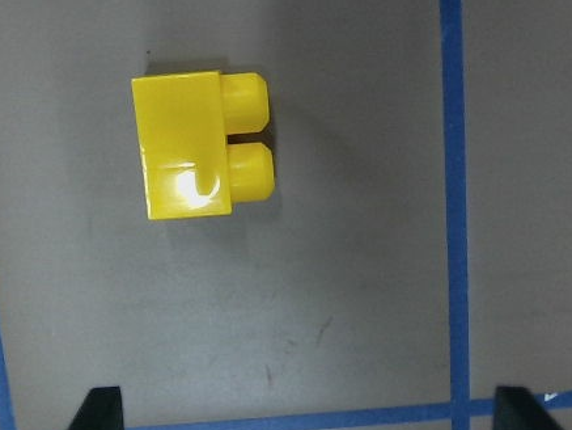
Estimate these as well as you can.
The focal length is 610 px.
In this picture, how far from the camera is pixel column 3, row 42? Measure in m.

0.273 metres

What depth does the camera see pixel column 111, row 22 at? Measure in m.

0.272 metres

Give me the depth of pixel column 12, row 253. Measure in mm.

300 millimetres

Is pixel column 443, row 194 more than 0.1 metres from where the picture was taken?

yes

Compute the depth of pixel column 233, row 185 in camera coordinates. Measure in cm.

26.6 centimetres

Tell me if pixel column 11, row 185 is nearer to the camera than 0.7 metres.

yes

